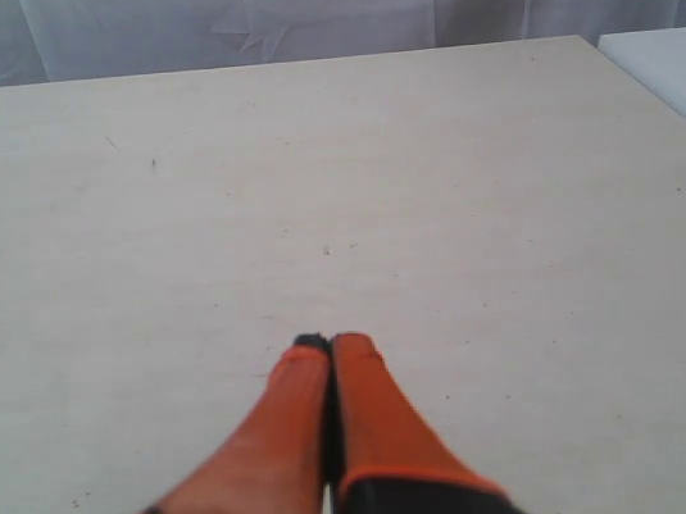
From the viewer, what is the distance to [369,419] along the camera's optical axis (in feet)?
0.286

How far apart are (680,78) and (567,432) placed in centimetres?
40.7

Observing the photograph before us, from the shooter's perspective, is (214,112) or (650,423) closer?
(650,423)

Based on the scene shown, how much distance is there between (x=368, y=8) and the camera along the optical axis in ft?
2.392

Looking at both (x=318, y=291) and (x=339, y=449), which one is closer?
(x=339, y=449)

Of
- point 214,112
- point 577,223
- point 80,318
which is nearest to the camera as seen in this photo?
point 80,318

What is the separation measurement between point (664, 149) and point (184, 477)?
0.419 m

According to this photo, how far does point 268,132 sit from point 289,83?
100 mm

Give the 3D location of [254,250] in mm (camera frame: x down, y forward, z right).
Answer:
(-4, 418, -59)

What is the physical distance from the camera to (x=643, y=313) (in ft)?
1.181

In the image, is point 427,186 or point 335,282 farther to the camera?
point 427,186

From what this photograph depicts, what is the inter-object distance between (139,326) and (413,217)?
19.3 centimetres

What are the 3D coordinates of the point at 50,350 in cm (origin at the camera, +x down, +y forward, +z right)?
(5.2, 35.7, -16.3)

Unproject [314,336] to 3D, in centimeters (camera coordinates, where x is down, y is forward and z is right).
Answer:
(4.4, 35.7, -1.6)

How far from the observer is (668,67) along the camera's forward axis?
1.919ft

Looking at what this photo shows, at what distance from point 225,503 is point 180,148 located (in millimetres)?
496

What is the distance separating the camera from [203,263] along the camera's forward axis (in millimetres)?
412

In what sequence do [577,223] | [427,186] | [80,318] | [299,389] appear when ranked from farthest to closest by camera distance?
[427,186] > [577,223] > [80,318] > [299,389]

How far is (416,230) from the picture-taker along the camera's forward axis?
0.428 meters

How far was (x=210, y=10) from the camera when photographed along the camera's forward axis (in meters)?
0.714

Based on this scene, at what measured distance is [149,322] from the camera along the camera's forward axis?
1.220ft

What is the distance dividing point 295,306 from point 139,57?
0.502 m

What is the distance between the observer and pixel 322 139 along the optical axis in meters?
0.531
